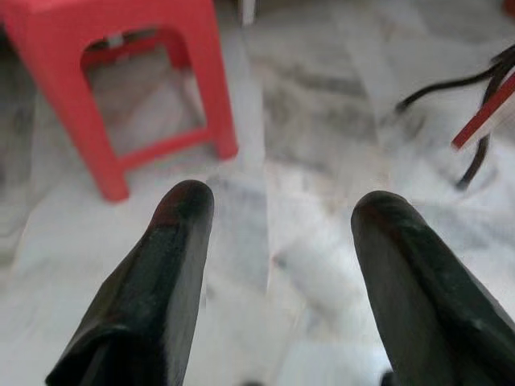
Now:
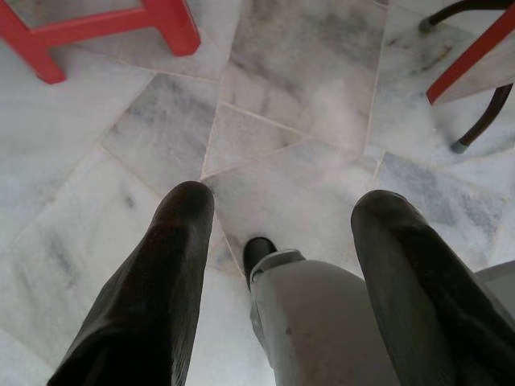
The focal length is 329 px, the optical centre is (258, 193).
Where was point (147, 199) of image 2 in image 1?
[224, 286]
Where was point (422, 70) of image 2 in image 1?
[411, 137]
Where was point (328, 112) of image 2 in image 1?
[356, 179]
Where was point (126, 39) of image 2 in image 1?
[176, 155]
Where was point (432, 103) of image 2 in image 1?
[461, 145]
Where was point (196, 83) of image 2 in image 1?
[244, 178]
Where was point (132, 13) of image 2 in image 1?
[199, 130]
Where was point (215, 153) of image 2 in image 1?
[276, 232]
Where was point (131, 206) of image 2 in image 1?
[212, 296]
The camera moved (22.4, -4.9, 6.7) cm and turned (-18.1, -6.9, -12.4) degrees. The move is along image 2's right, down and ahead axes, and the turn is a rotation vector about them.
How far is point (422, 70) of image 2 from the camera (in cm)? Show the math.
In image 1: (411, 137)
Lens distortion: small
Corrected for the turn = (411, 137) rotated by (18.1, 6.9, 12.4) degrees = (504, 59)
Parallax in x = 504 − 422 = 82 px
Pixels from centre = 504 − 258 = 246 px
Depth = (focal length × move right − pixels from centre × move ahead) / parallax = (329 × 22.4 − 246 × 6.7) / 82 = (7369.6 − 1648.2) / 82 = 5721.4 / 82 = 69.8 cm
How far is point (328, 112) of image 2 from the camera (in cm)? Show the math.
In image 1: (356, 179)
Lens distortion: small
Corrected for the turn = (356, 179) rotated by (18.1, 6.9, 12.4) degrees = (421, 96)
Parallax in x = 421 − 328 = 93 px
Pixels from centre = 421 − 258 = 163 px
Depth = (focal length × move right − pixels from centre × move ahead) / parallax = (329 × 22.4 − 163 × 6.7) / 93 = (7369.6 − 1092.1) / 93 = 6277.5 / 93 = 67.5 cm
